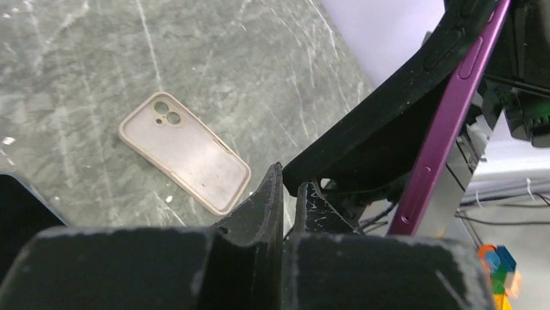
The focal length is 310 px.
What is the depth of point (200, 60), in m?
0.42
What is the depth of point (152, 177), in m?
0.33
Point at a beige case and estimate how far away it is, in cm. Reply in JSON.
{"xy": [163, 132], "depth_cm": 35.5}
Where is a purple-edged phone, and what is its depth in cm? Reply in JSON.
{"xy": [447, 120], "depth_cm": 8.6}
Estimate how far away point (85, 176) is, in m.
0.29
